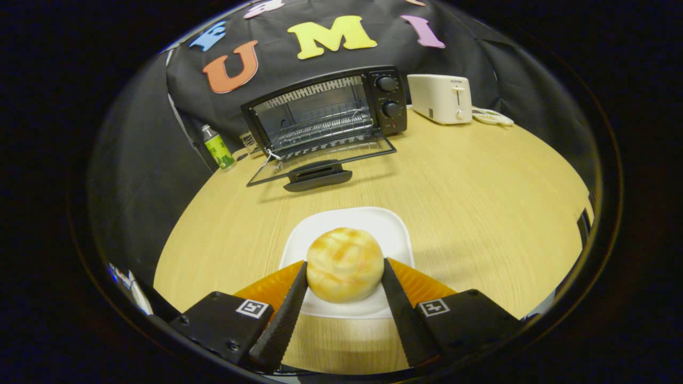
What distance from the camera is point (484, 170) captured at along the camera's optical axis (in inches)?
8.37

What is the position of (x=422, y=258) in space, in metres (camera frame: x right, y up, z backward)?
(0.072, -0.063, -0.143)

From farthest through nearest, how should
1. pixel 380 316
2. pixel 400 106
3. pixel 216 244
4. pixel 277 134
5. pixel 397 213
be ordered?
1. pixel 277 134
2. pixel 400 106
3. pixel 216 244
4. pixel 397 213
5. pixel 380 316

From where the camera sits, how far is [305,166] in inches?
9.86

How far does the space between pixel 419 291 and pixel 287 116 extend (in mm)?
553

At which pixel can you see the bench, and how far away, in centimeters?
(469, 181), 20.4 centimeters

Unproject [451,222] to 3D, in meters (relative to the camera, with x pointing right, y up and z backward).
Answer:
(0.116, -0.029, -0.164)

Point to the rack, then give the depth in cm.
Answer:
(320, 128), 42.0 cm

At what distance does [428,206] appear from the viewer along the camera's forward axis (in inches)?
7.55

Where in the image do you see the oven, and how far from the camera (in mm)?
(328, 109), 474 mm

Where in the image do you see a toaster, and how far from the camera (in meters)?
(440, 97), 0.300 meters

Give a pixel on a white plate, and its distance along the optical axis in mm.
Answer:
(392, 226), 180 mm

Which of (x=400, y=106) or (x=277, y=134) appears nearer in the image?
(x=400, y=106)

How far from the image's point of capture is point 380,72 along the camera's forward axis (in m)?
0.24

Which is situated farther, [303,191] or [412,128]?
[412,128]

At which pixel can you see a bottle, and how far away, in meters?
(217, 148), 0.435 meters

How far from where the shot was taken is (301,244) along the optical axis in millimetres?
192

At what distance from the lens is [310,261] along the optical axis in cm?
12.7

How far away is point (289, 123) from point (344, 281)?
1.690ft

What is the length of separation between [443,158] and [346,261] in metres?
0.26

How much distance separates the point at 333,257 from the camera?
0.12 metres

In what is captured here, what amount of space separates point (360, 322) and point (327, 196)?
0.20 metres

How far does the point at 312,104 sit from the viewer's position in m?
0.46
